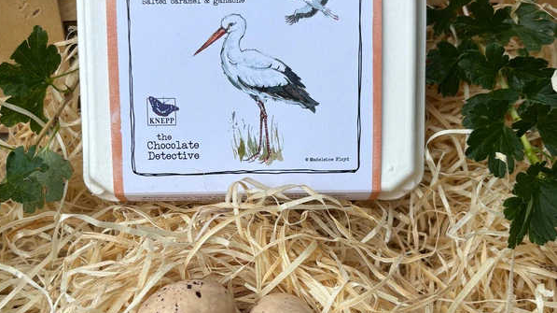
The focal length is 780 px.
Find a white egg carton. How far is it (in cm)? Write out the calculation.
Location: (252, 65)
Edge pixels: (81, 65), (423, 63)
Apparent size = √((423 - 81)² + (65 - 63)²) = 342 px
Physical size ≈ 13.3 cm
Distance from the camera = focal length · physical size / apparent size = 780 · 13.3 / 342 = 30.3 cm
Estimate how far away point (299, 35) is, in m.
0.304
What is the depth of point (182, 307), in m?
0.271
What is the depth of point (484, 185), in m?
0.317
